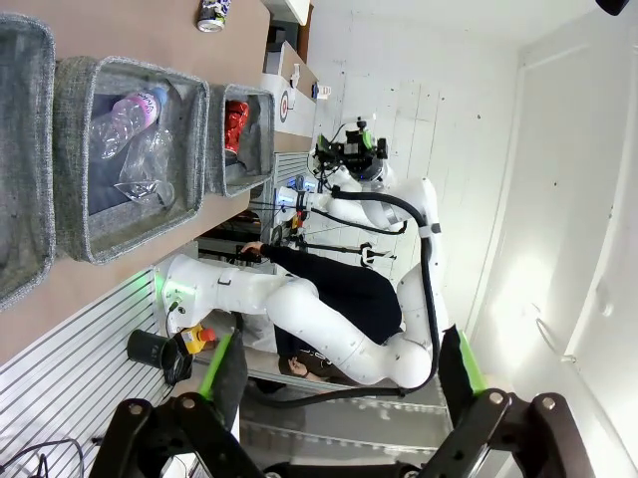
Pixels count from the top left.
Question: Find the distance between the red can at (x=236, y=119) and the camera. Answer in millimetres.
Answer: 751

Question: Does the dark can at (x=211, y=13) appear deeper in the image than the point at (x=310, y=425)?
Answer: no

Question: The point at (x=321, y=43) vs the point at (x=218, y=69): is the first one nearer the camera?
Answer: no

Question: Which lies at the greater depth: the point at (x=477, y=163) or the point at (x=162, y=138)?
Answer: point at (x=477, y=163)

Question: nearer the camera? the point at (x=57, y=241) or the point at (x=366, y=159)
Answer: point at (x=57, y=241)

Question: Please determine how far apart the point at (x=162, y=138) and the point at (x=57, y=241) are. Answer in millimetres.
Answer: 230

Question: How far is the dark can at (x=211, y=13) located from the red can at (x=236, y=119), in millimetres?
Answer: 257

